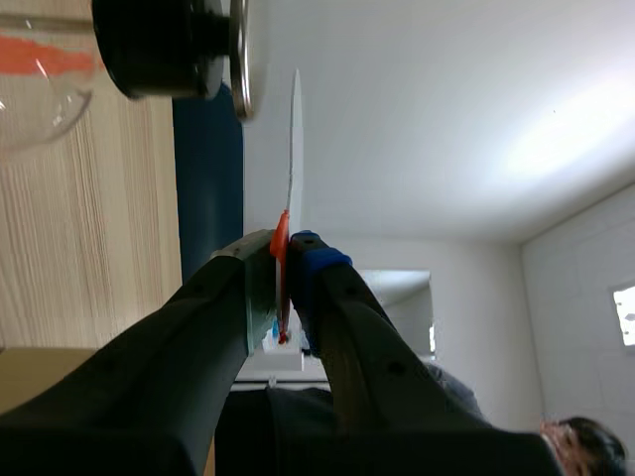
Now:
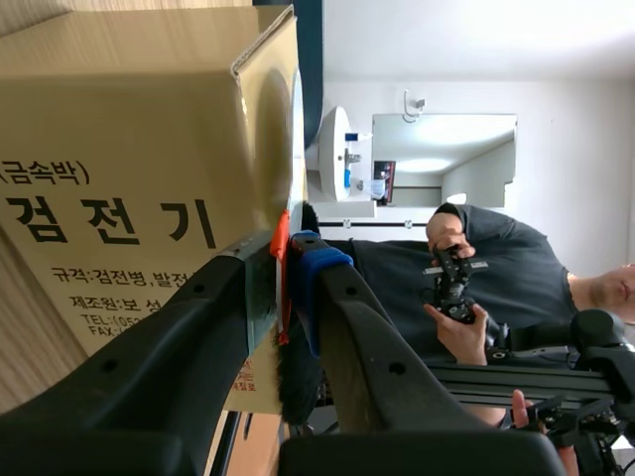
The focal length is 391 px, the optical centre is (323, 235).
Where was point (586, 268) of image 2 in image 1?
[511, 418]
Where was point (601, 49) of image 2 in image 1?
[489, 221]
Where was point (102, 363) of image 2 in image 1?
on the gripper
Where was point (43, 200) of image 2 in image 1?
out of view
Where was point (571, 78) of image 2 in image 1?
[471, 241]
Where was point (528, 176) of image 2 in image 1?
[446, 325]
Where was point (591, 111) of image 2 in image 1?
[491, 268]
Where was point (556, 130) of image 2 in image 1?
[465, 284]
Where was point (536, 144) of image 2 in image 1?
[449, 296]
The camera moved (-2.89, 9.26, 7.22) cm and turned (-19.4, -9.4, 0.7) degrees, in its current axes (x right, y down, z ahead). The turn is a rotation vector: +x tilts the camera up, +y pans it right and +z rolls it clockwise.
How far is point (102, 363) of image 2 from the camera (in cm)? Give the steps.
Same point in image 1: it moves with the camera, so can't triangulate
Depth ≈ 6.2 cm
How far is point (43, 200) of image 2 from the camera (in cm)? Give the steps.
Same point in image 1: out of view, so can't triangulate
Depth ≈ 12.9 cm
